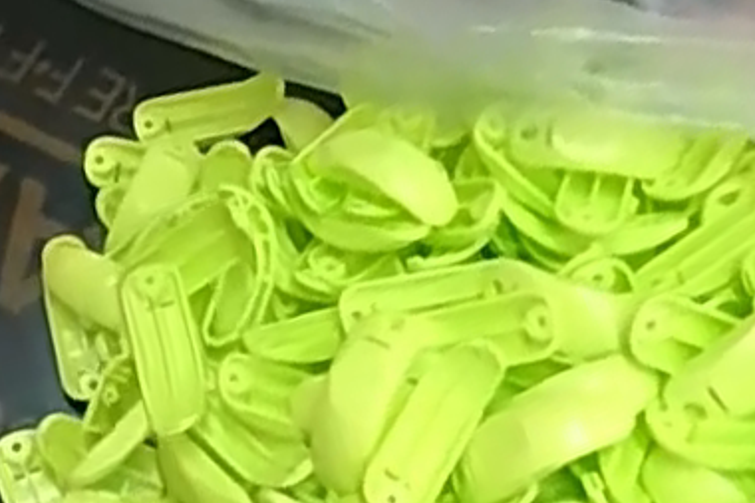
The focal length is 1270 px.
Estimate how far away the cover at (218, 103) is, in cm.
35.0
